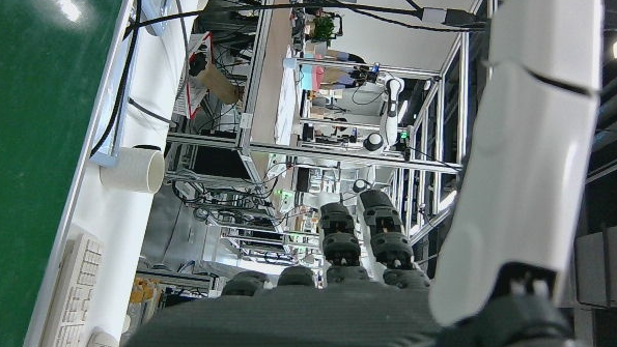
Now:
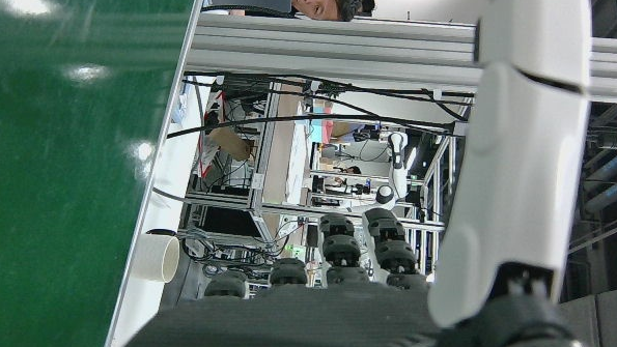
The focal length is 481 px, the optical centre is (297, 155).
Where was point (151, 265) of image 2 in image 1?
[136, 176]
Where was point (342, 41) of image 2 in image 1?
out of view
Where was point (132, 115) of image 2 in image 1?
out of view
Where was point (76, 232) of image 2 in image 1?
[49, 34]
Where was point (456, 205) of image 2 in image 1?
on the gripper
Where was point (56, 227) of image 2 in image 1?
[30, 18]
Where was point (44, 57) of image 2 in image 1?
out of view
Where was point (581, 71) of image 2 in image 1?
on the gripper
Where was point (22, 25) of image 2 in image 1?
out of view
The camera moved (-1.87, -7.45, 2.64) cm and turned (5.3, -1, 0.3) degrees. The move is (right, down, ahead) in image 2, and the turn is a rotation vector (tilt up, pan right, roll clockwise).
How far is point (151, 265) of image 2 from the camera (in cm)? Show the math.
Same point in image 1: (136, 176)
Lens distortion: small
Without the rotation = (136, 176) rotated by (-5.3, 1, -0.3) degrees = (144, 221)
Parallax in y = 221 - 265 = -44 px
Pixels from centre = 221 - 155 = 66 px
Depth = (focal length * move down - pixels from centre * move ahead) / parallax = (481 * (-7.45) - 66 * 2.64) / (-44) = (-3583.45 - 174.24) / (-44) = -3757.69 / (-44) = 85.4 cm
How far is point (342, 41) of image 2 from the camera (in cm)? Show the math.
Same point in image 1: out of view, so can't triangulate
Estimated depth ≈ 49.3 cm
